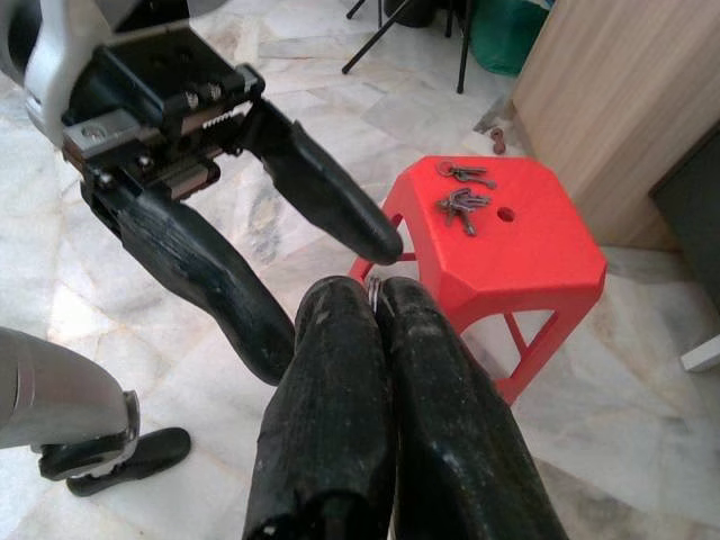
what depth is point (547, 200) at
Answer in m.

about 0.681m

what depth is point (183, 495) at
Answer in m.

about 0.758m

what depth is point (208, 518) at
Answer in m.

about 0.742m

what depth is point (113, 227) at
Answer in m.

about 0.146m

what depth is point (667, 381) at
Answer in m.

about 0.960m

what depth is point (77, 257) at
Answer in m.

about 1.000m

